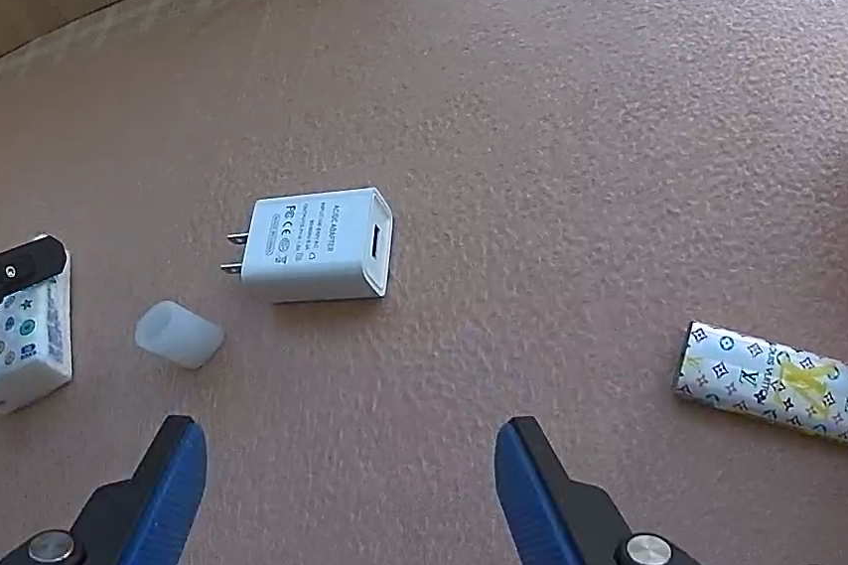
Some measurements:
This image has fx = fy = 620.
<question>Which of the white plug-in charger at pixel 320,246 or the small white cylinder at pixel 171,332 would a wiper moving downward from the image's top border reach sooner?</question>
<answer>The white plug-in charger.</answer>
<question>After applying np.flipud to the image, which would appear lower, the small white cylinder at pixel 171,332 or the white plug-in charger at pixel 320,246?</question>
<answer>The white plug-in charger.</answer>
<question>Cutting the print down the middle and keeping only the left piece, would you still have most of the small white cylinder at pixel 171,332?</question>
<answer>Yes.</answer>
